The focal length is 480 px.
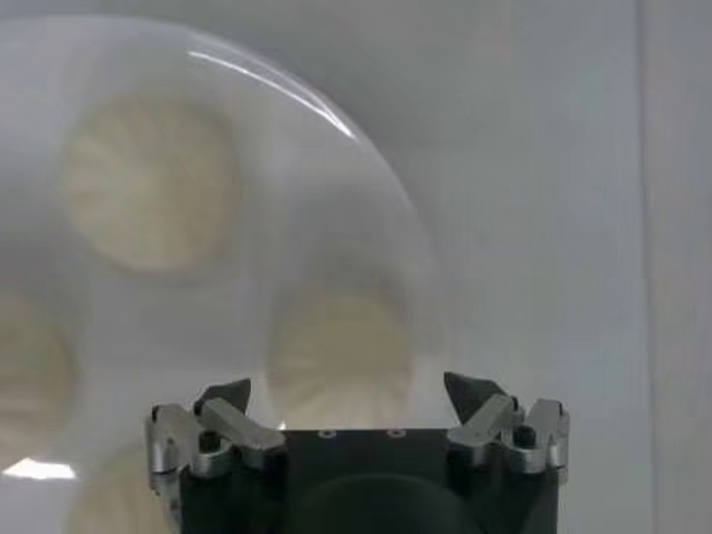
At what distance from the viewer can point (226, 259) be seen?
240mm

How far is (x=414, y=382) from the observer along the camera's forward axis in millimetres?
267

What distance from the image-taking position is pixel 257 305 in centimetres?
24.5

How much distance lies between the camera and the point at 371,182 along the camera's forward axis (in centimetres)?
25.2

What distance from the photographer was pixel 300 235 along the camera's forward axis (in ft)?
0.829

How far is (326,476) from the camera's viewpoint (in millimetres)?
141

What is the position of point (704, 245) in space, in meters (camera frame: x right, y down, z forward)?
(0.245, -0.015, 0.349)

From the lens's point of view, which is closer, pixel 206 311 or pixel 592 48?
pixel 206 311

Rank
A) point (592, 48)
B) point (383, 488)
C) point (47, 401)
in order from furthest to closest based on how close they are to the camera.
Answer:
point (592, 48)
point (47, 401)
point (383, 488)

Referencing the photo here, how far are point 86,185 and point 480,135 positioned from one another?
230 mm

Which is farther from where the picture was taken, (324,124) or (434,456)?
(324,124)

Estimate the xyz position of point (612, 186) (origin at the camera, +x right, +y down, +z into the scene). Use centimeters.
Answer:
(18.4, -5.8, 35.3)

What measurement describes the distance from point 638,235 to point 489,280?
5.39 inches

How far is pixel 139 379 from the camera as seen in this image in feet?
0.730

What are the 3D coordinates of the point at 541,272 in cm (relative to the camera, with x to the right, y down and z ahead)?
(12.4, 0.4, 32.6)

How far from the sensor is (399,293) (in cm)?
26.2

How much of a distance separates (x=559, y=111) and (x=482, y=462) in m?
0.269

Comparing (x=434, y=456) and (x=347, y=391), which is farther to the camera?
(x=347, y=391)

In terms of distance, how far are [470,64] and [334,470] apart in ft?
0.867

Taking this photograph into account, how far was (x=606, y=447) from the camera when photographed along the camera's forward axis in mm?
345

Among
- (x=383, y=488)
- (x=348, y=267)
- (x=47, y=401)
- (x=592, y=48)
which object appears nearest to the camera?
(x=383, y=488)

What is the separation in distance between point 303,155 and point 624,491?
328mm

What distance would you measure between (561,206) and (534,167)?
0.034 metres
